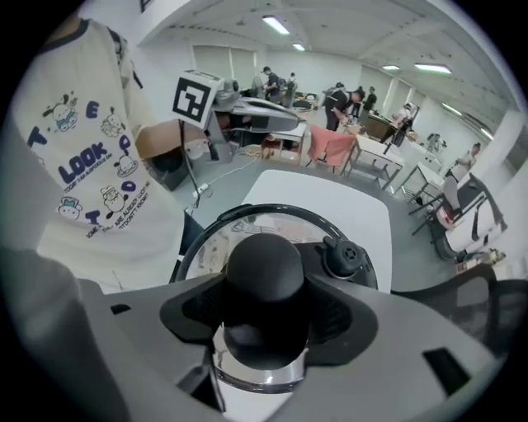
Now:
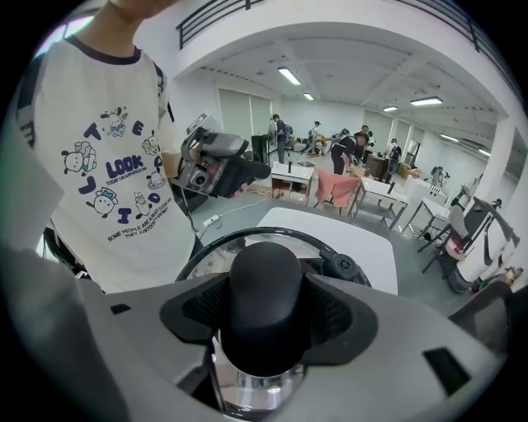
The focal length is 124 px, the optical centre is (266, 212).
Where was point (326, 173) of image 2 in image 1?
[319, 130]
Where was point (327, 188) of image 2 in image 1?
[320, 146]
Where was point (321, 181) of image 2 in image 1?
[314, 139]
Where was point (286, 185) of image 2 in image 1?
[276, 144]
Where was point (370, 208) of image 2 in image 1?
[364, 168]
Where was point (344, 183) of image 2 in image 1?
[338, 141]
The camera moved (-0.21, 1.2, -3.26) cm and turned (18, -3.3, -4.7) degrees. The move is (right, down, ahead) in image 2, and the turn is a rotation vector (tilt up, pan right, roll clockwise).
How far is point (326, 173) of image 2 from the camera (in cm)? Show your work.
Match in image 1: (319, 130)
Lens distortion: too large to triangulate
Depth ≈ 184.9 cm
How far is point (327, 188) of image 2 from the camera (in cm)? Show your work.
Match in image 1: (320, 146)
Lens distortion: too large to triangulate
Depth ≈ 196.9 cm
